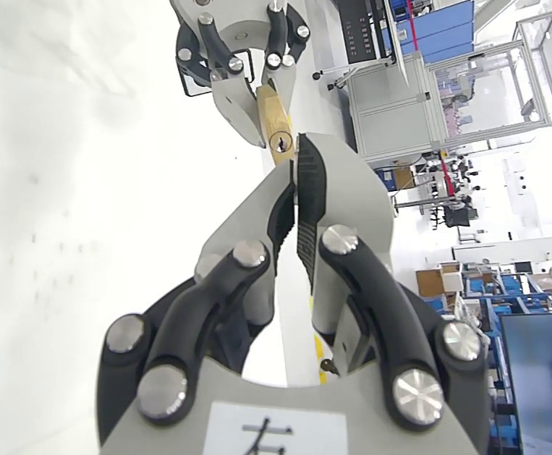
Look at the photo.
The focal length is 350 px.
Query: I'd like the distance from the camera to the surface at x=190, y=58. Answer in m.
Result: 0.22 m
Query: From the surface at x=13, y=377, how far is the surface at x=439, y=135, in m?
Result: 3.21 m
Query: How far away from the viewer does the surface at x=446, y=79 sit, in m?
Result: 2.96 m
Query: The surface at x=13, y=377 is it farther from camera than the surface at x=431, y=120? (yes/no)
Result: no
Query: Any idea how far the surface at x=431, y=120 is from the surface at x=472, y=70, in m?
Result: 0.63 m
